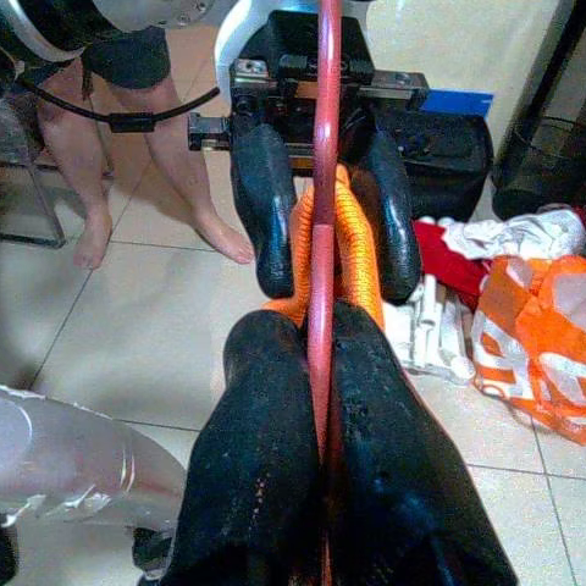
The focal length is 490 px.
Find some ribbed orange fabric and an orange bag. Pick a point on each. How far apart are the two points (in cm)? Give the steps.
Ribbed orange fabric: at (359, 286), depth: about 11.5 cm
Orange bag: at (565, 335), depth: about 83.6 cm
Offset in the image plane: about 50.2 cm
Depth offset = 83.6 - 11.5 = 72.1 cm
Distance = sqrt(offset in the image plane^2 + depth offset^2) = sqrt(50.2^2 + 72.1^2) = 87.9 cm
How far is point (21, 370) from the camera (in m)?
1.166
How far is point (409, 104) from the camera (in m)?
0.176
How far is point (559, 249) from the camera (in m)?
1.126
